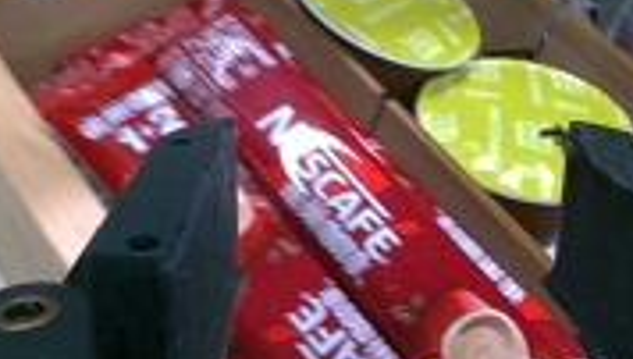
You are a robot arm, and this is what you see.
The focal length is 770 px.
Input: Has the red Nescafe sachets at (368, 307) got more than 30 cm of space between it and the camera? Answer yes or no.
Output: no
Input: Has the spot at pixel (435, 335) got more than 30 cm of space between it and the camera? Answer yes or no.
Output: no
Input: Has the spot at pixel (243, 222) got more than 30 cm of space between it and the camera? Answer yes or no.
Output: no
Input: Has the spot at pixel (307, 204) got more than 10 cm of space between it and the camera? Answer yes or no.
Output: yes
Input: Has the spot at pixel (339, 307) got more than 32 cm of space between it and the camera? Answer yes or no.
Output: no
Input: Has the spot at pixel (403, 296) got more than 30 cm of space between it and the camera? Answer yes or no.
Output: no
